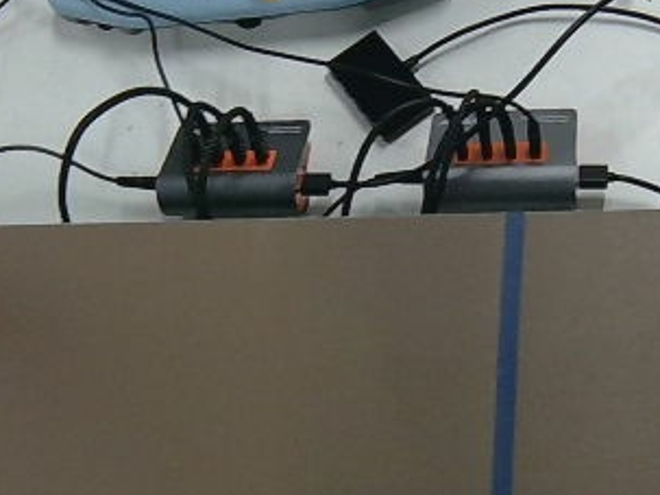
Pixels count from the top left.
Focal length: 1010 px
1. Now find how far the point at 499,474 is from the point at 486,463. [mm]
Approx. 8 millimeters
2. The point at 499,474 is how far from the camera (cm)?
Approx. 46.1 centimeters
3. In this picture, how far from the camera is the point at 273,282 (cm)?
Approx. 53.1 centimeters
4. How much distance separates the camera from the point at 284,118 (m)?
Approx. 0.693 meters
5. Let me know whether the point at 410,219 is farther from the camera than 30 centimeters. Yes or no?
Yes
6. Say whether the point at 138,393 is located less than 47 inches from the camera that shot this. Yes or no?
Yes
